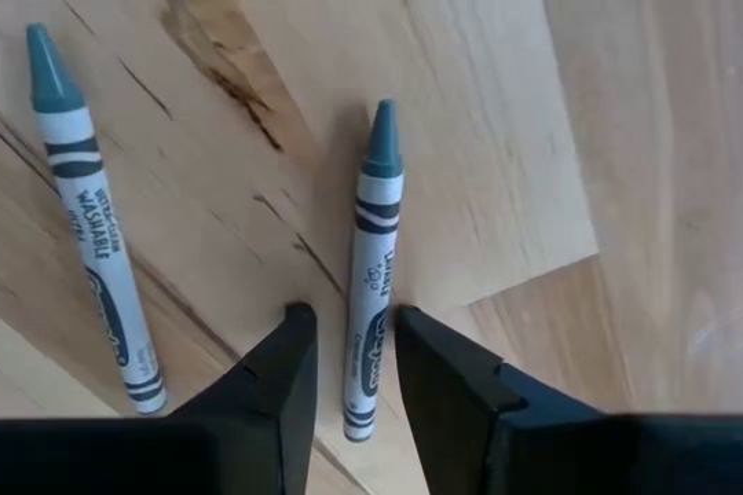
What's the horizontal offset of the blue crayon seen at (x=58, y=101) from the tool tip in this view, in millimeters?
54 mm to the left.
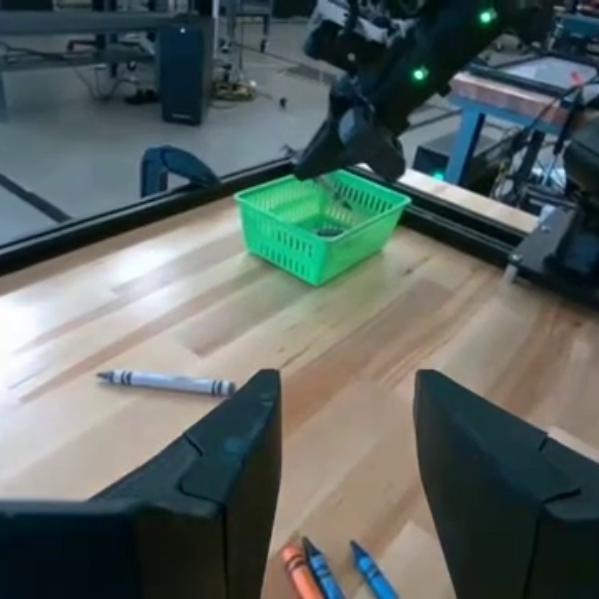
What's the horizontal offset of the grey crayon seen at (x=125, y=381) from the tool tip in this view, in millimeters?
131 mm to the left.
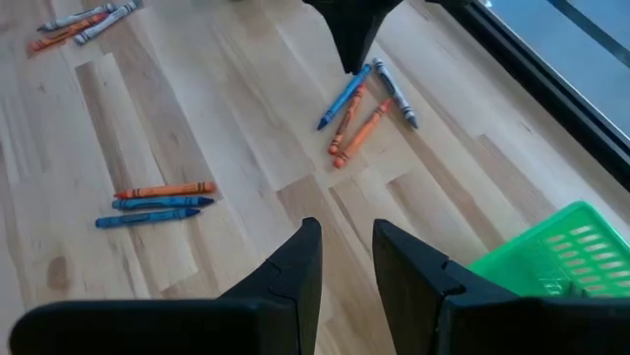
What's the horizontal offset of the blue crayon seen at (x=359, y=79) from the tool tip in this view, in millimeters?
30 mm to the right.
